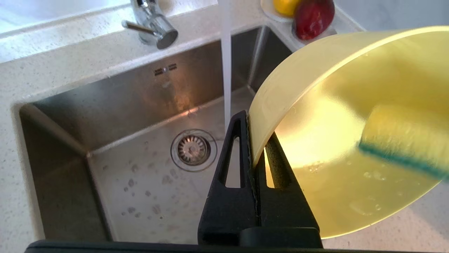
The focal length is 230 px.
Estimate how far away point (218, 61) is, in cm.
55.0
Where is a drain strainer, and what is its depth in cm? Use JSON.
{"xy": [194, 145], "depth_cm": 61.2}
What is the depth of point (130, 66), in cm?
43.0
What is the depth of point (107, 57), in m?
0.43
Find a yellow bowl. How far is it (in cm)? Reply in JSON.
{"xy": [357, 70], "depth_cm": 16.4}
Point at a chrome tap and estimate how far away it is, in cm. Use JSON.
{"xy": [153, 26], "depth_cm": 40.4}
